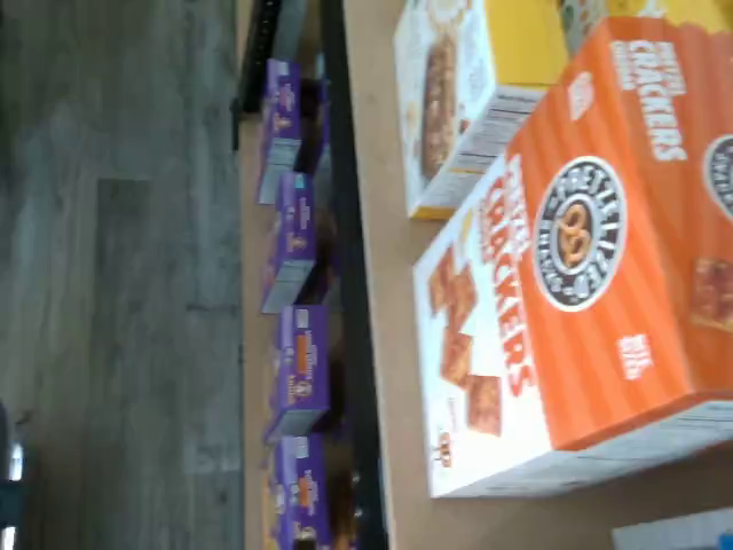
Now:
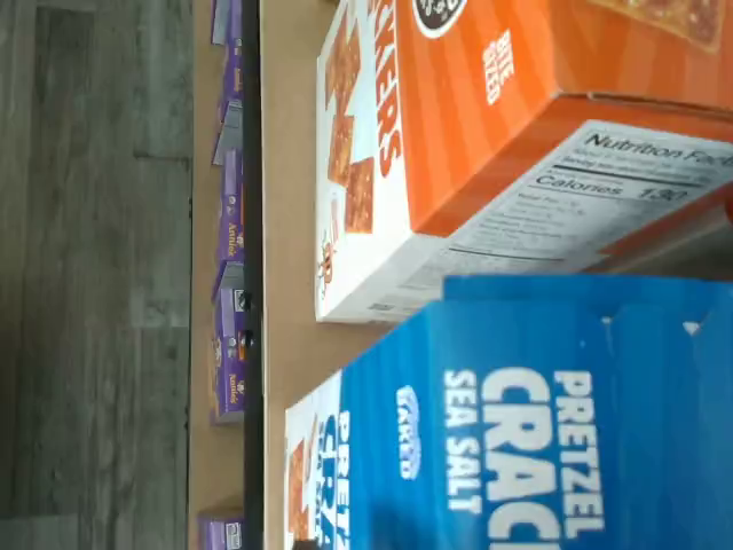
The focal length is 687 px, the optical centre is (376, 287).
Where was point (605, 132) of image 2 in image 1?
[719, 404]
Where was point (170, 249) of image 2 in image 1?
[220, 394]
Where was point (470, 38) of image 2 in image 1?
[604, 325]
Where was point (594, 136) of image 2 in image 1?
[711, 406]
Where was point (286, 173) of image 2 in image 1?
[397, 367]
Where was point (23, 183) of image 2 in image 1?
[85, 340]
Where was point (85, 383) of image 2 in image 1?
[142, 532]
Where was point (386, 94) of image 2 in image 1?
[512, 333]
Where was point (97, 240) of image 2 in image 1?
[153, 389]
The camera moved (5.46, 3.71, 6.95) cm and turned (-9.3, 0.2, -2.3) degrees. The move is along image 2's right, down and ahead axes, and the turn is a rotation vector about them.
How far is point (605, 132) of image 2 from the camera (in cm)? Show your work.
Match in image 1: (719, 404)
Lens distortion: small
Corrected for the turn = (719, 404) rotated by (9.3, -0.2, 2.3) degrees = (708, 305)
Shift in y = 305 − 132 = 173 px
Pixels from centre = 305 − 287 = 18 px
Depth = (focal length × move down − pixels from centre × move ahead) / shift = (687 × 3.71 − 18 × 6.95) / 173 = (2548.77 − 125.1) / 173 = 2423.67 / 173 = 14.0 cm
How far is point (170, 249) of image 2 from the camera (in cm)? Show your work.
Match in image 1: (220, 394)
Lens distortion: small
Corrected for the turn = (220, 394) rotated by (9.3, -0.2, 2.3) degrees = (217, 275)
Shift in x = 217 − 170 = 47 px
Pixels from centre = 217 − 376 = -159 px
Depth = (focal length × move right − pixels from centre × move ahead) / shift = (687 × 5.46 − (-159) × 6.95) / 47 = (3751.02 − (-1105.05)) / 47 = 4856.07 / 47 = 103.3 cm
